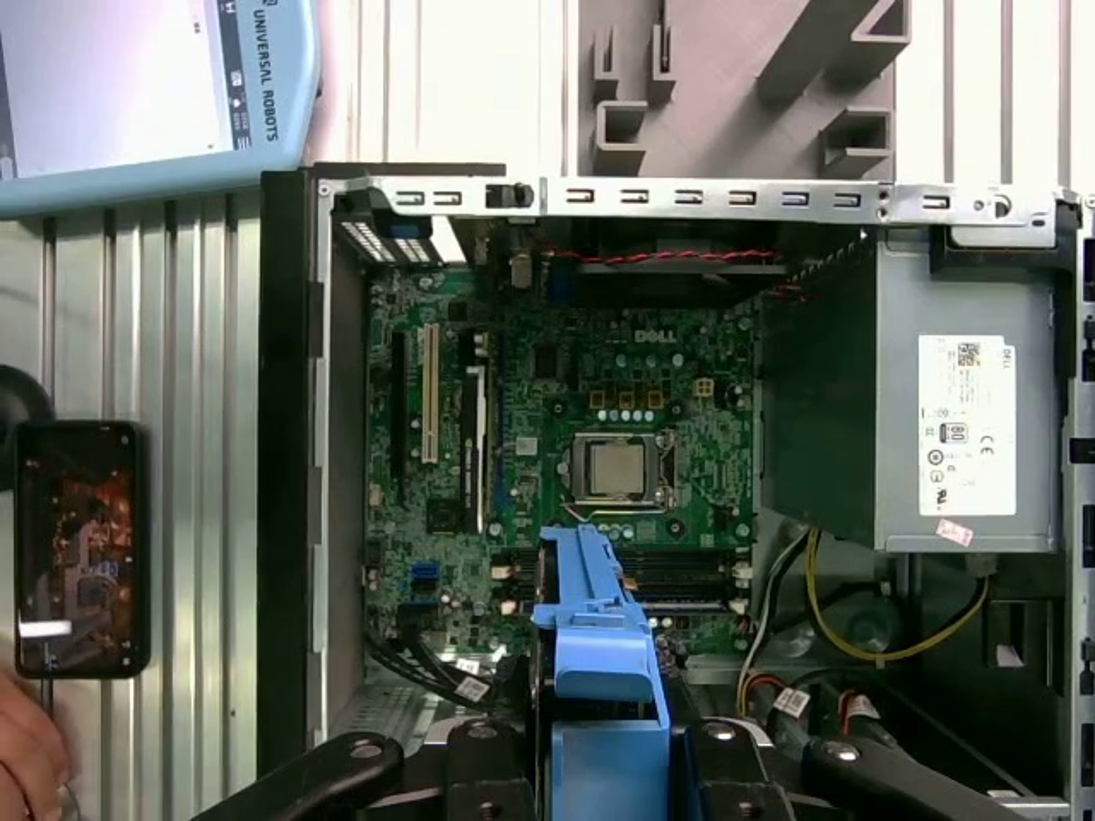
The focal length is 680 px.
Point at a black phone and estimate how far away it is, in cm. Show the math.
Position in the image: (77, 548)
Opposite edges: (80, 421), (83, 678)
Size in pixels = sqrt((83 - 80)^2 + (678 - 421)^2) = 257 px
Real size ≈ 16.4 cm
Distance from the camera = focal length * real size / size in pixels = 680 * 16.4 / 257 = 43.4 cm
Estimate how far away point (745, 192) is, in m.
0.273
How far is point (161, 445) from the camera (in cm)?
44.1
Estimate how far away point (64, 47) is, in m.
0.413
